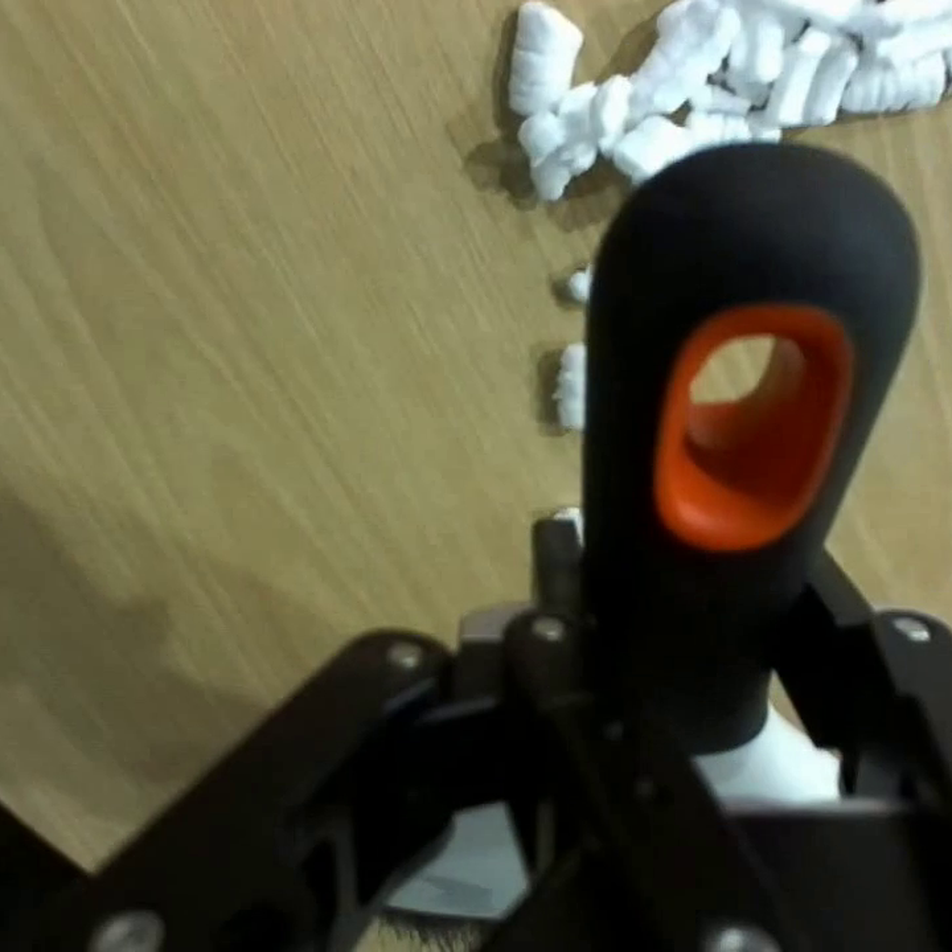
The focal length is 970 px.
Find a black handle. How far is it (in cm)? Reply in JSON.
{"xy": [749, 224], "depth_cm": 9.8}
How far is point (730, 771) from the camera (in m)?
0.155
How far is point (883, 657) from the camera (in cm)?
12.0
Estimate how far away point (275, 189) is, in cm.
31.5
